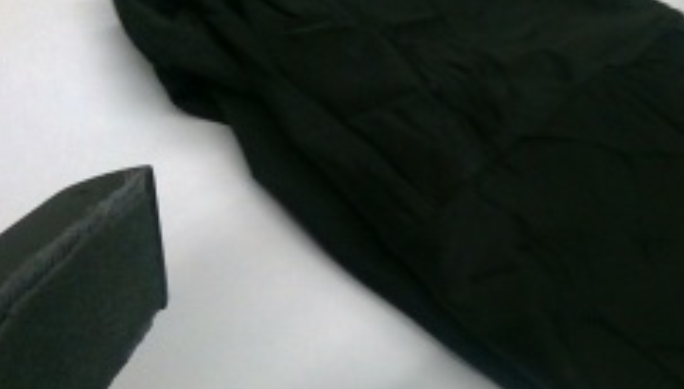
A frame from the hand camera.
Query: What distance is there between pixel (441, 106) and pixel (549, 248) in inches? Tell me briefly.
Result: Around 2.1 in, point to point.
Query: Which has the larger distance to the camera, pixel (9, 97) or pixel (546, 310)? Answer in a sentence.
Result: It's pixel (9, 97).
Query: distance from camera to pixel (549, 248) in inches? Tell me briefly.
Result: Maybe 6.8 in.
Query: In this picture, how far from the camera is pixel (517, 143) in inches? Answer in a sentence.
Result: The depth is 7.6 in.
Query: Estimate the distance that separates pixel (38, 222) and pixel (9, 97). (in inches) Tell me briefly.
Result: Just about 6.2 in.
Query: How far off is pixel (441, 106) from whoever took this picture in inches? Tell me briefly.
Result: Estimated at 7.3 in.
